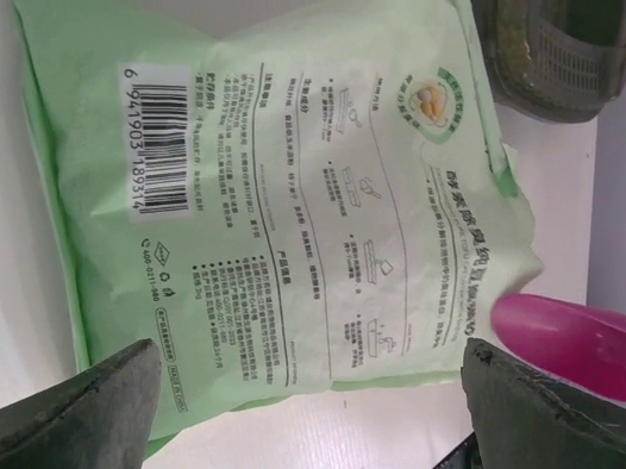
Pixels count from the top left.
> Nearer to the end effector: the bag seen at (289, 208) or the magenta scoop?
The bag
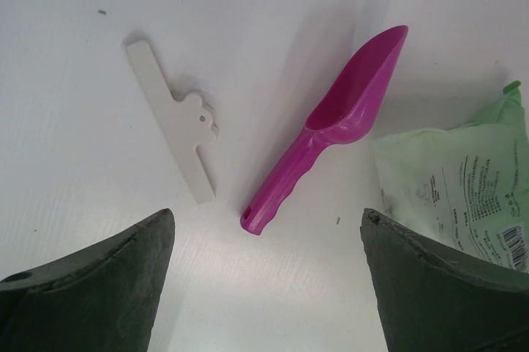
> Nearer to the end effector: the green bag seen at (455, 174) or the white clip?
The white clip
